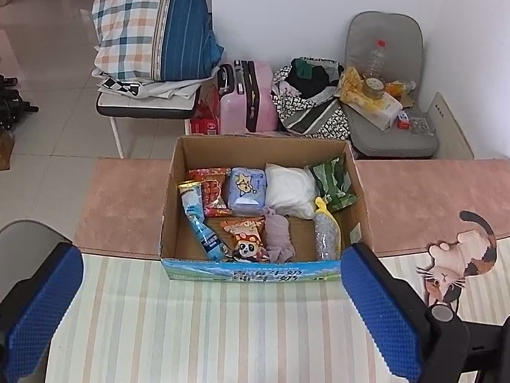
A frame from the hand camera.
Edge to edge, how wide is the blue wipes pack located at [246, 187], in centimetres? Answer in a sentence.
The real width of the blue wipes pack located at [246, 187] is roughly 7.9 cm.

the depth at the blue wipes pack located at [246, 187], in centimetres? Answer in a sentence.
The camera is separated from the blue wipes pack located at [246, 187] by 63.6 cm.

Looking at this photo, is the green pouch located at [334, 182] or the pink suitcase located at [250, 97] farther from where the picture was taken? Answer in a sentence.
Of the green pouch located at [334, 182] and the pink suitcase located at [250, 97], the one with the larger depth is the pink suitcase.

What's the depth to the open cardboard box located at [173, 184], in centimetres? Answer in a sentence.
Along the camera's viewing axis, the open cardboard box located at [173, 184] is 58.5 cm out.

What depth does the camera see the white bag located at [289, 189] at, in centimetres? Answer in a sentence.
The estimated depth of the white bag located at [289, 189] from the camera is 59.8 cm.

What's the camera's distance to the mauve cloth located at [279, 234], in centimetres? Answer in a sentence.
The range from the camera to the mauve cloth located at [279, 234] is 56.4 cm.

